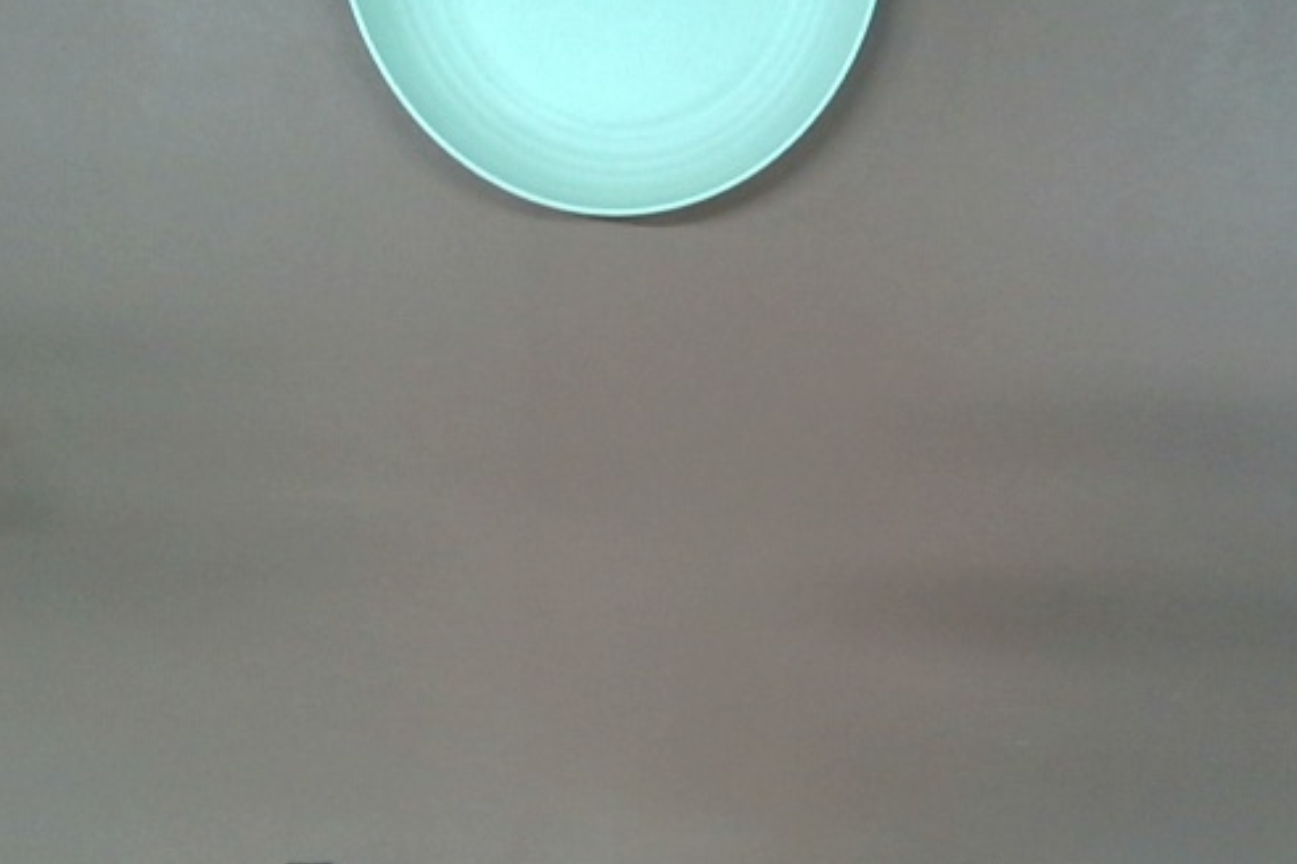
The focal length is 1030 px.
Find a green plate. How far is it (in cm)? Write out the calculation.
Position in the image: (616, 48)
Endpoints: (371, 50), (857, 50)
Apparent size = 857 − 371 = 486 px
Actual size ≈ 20.9 cm
Depth = focal length × actual size / apparent size = 1030 × 20.9 / 486 = 44.3 cm
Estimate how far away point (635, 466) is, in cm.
51.4
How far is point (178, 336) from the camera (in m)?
0.503
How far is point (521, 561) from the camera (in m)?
0.533
